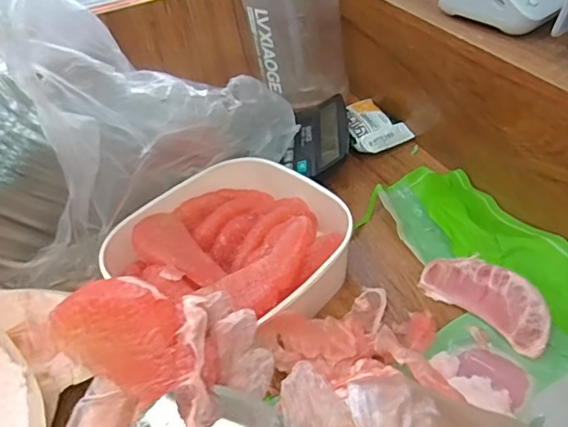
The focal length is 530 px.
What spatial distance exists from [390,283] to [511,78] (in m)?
0.191

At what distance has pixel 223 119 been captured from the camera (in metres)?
0.436

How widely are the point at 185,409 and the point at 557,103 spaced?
0.301 m

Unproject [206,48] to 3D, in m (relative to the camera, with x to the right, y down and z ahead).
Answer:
(-0.088, -0.193, 0.624)

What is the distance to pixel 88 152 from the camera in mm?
410

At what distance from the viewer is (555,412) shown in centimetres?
33.4

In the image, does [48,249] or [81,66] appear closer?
[81,66]

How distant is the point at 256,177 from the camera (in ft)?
1.645

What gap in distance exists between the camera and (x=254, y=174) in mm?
500

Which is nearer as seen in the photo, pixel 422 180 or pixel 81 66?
pixel 81 66

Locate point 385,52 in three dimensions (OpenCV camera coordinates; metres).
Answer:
(0.107, -0.171, 0.540)

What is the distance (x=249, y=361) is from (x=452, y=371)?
17.4cm

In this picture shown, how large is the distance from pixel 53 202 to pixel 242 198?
0.146m

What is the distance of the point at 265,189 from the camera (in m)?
0.505

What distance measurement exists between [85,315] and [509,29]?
35.4 centimetres

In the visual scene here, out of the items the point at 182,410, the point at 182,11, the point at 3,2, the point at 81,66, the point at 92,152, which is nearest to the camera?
the point at 182,410

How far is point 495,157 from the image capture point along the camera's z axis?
0.448 meters

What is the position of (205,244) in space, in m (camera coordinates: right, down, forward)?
(-0.060, 0.023, 0.455)

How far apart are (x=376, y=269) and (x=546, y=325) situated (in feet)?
0.461

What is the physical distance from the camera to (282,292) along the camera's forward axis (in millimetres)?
376

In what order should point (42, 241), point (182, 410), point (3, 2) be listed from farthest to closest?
1. point (42, 241)
2. point (3, 2)
3. point (182, 410)

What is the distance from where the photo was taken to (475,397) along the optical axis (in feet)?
1.129

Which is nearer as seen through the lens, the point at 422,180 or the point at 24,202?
the point at 24,202
